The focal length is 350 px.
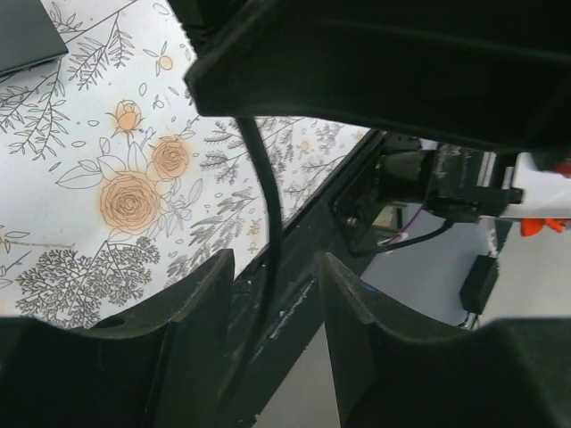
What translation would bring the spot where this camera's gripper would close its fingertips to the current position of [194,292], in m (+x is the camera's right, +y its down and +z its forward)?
(-0.021, 0.002, -0.054)

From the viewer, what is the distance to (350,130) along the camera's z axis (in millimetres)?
381

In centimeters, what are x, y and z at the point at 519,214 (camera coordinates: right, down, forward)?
(21.4, -0.3, 30.7)

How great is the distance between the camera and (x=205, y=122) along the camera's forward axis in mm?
262

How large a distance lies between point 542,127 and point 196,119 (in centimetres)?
22.3

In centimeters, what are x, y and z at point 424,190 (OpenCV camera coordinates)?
(15.4, -2.9, 36.9)

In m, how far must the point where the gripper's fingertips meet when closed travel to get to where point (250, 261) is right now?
0.162

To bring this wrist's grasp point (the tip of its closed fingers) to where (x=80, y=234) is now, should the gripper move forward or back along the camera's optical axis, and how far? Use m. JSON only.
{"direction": "forward", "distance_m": 0.064}

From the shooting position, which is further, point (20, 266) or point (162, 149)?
point (162, 149)

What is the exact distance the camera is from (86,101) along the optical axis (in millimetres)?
206

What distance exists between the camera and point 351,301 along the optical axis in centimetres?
8.9

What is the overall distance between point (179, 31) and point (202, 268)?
0.636ft

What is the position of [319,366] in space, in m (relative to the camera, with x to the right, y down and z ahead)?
(0.047, 0.169, 0.395)

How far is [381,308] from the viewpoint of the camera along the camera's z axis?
85 millimetres

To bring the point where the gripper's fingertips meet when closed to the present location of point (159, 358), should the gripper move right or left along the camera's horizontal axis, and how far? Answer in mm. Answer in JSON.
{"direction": "left", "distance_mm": 19}

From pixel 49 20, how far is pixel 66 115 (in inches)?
1.96

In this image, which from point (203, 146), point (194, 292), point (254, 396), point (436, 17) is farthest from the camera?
point (254, 396)

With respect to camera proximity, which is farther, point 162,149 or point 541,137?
point 162,149

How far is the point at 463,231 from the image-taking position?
0.653 metres

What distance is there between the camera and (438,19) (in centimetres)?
6.5

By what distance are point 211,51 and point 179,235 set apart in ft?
0.646

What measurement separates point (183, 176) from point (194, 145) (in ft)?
0.079

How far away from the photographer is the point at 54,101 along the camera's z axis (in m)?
0.195

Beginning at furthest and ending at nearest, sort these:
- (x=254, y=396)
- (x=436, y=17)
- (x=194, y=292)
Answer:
(x=254, y=396) > (x=194, y=292) > (x=436, y=17)

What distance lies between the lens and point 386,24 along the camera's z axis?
0.219 ft

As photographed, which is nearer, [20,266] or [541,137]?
[541,137]

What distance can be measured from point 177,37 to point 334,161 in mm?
194
